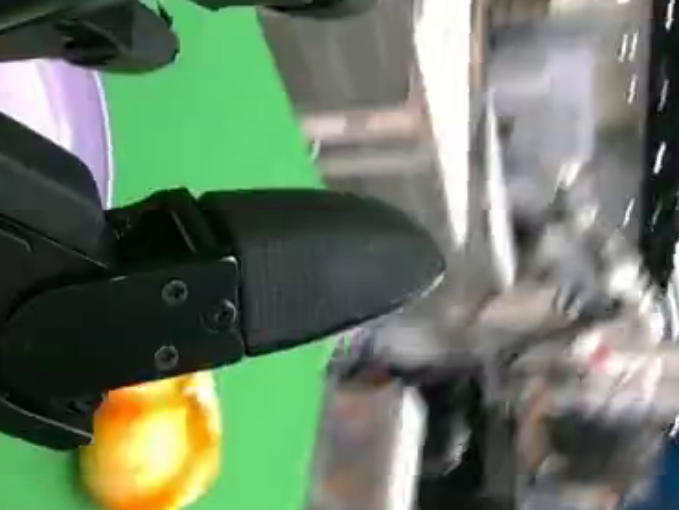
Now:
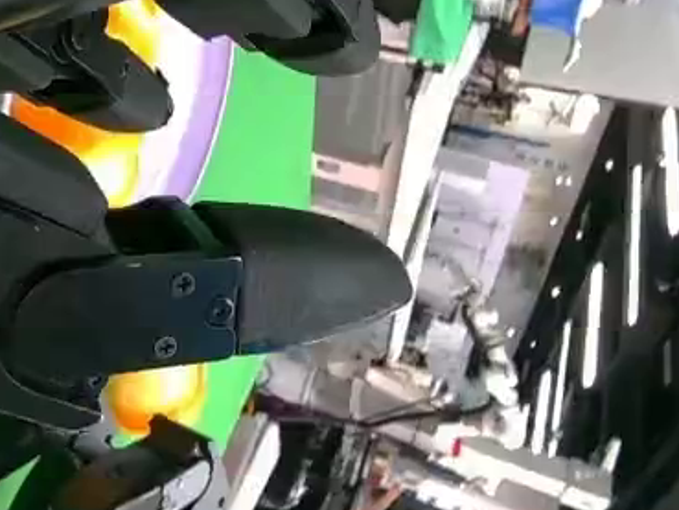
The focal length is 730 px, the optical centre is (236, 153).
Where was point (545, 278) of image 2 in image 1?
[643, 153]
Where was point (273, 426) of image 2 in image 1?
[409, 391]
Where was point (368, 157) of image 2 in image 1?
[395, 99]
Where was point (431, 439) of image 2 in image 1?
[572, 355]
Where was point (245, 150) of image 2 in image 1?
[190, 152]
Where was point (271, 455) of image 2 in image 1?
[417, 421]
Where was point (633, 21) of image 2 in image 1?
out of view
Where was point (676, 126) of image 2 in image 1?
out of view
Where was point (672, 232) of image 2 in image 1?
out of view
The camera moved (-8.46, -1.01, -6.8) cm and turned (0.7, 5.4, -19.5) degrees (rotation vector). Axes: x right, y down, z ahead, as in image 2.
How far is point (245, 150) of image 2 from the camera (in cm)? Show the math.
Same point in image 1: (190, 152)
Lens distortion: small
Without the rotation = (190, 152) rotated by (-0.7, -5.4, 19.5) degrees = (123, 134)
Shift in x = 123 − 245 = -122 px
Pixels from centre = 123 − 236 = -113 px
Depth = (focal length × move right − pixels from centre × move ahead) / shift = (730 × (-8.46) − (-113) × (-6.8)) / (-122) = (-6175.8 − 768.4) / (-122) = -6944.2 / (-122) = 56.9 cm
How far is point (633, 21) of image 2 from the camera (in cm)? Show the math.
Same point in image 1: out of view, so can't triangulate
Depth ≈ 150.2 cm
